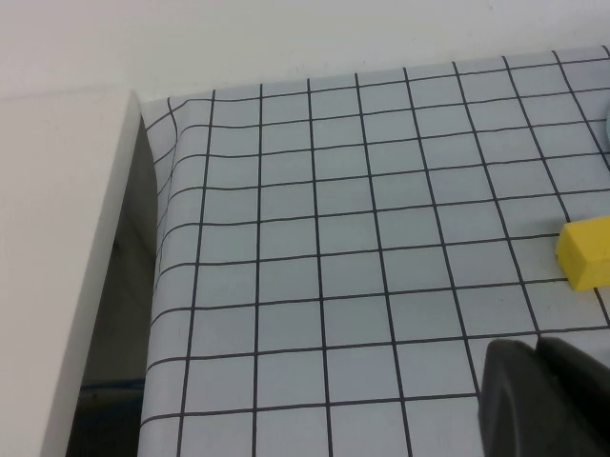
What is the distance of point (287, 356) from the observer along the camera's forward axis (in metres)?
0.440

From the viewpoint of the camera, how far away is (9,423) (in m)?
0.409

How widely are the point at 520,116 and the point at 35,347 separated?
0.493 meters

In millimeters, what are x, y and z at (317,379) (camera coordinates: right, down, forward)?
(8, 106, 425)

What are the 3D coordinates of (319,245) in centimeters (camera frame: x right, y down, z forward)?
(1.1, 0.9, 50.9)

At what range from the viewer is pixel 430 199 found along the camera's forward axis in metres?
0.530

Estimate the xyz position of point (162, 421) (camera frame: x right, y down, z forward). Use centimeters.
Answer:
(-10.3, 13.3, 41.6)

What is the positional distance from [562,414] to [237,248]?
44.4 cm

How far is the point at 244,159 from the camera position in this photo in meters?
0.593

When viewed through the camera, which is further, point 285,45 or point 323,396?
point 285,45

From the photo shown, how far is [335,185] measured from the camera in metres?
0.555

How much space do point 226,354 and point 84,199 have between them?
22.3 cm

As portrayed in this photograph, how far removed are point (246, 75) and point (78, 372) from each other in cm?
37.8

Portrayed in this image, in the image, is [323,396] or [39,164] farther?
[39,164]

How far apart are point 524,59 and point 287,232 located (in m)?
0.351

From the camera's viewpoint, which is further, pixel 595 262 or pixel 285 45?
pixel 285 45

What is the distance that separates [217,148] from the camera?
0.609m

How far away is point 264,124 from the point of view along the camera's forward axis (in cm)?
62.7

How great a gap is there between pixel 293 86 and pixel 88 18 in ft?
0.745

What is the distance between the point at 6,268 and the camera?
50.5cm

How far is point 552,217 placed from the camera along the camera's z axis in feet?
1.645
